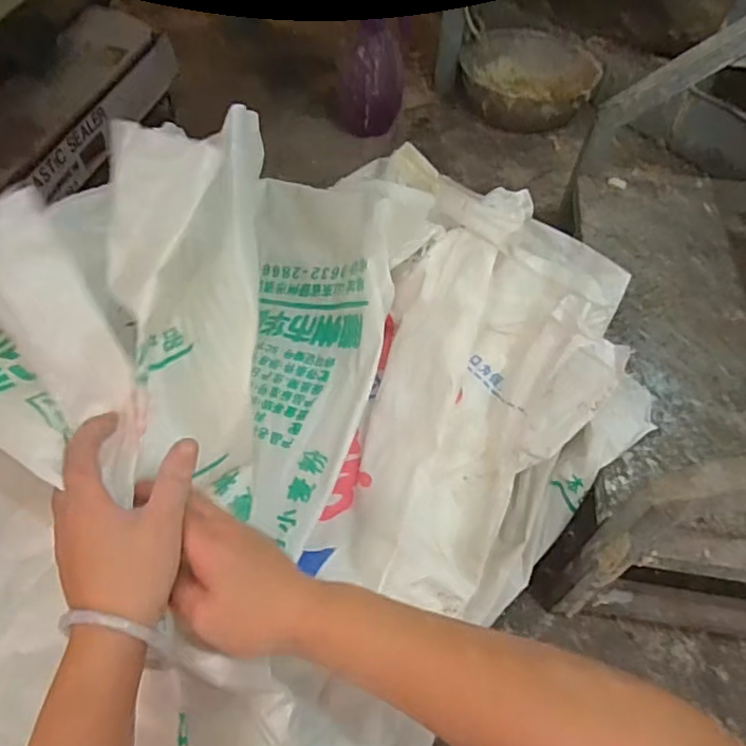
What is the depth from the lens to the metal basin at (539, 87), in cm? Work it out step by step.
Edges: (460, 73), (602, 73)
Real size across the view ≈ 31.1 cm
Apparent size = 602 − 460 = 142 px
Focal length ≈ 620 px
Depth = focal length × real size / apparent size = 620 × 31.1 / 142 = 135.8 cm
